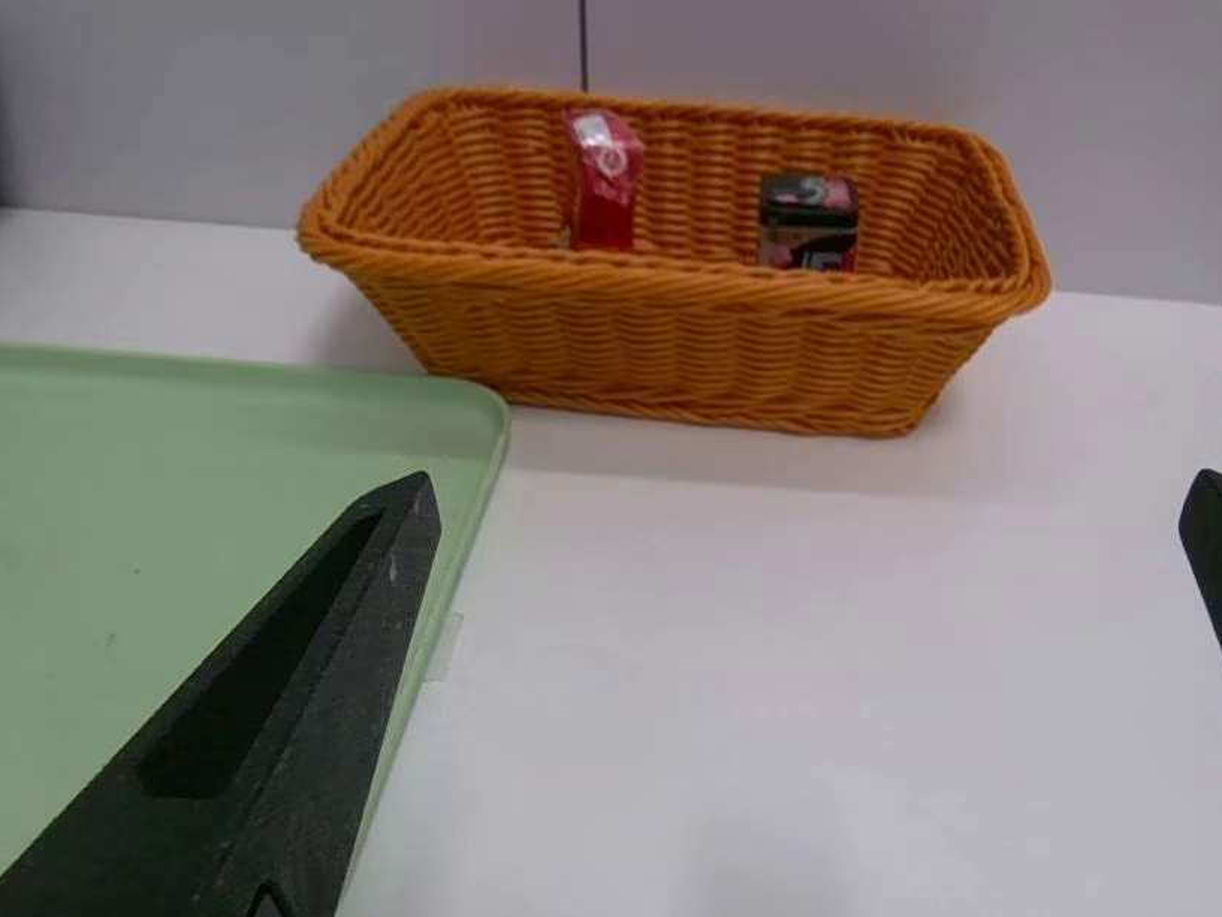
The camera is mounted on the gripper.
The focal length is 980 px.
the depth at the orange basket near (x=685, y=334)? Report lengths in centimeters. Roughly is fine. The depth of the orange basket near (x=685, y=334) is 39 centimeters.
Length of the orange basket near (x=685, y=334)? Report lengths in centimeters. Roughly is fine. End to end, the orange basket near (x=685, y=334) spans about 28 centimeters.
